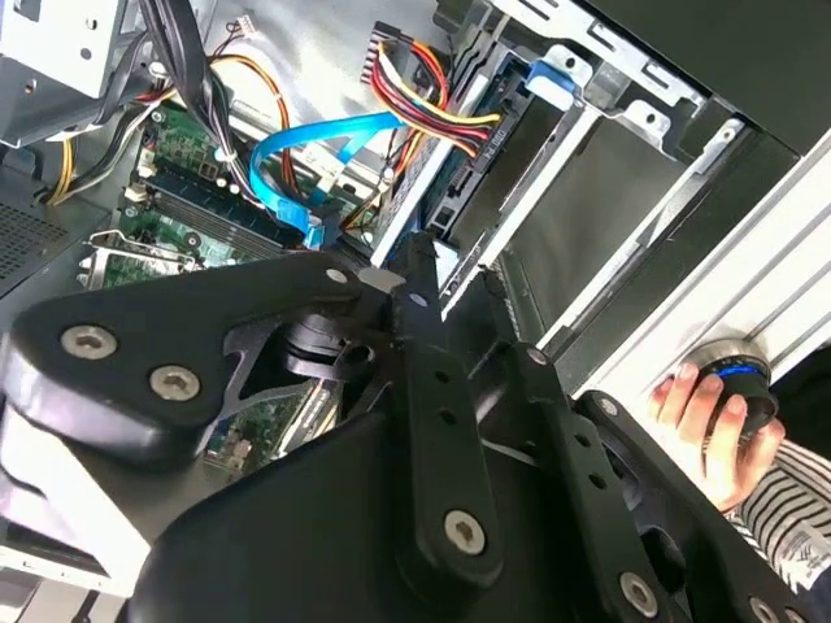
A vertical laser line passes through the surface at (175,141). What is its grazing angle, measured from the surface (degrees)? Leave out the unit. 87
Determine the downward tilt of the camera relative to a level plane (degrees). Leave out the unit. 58
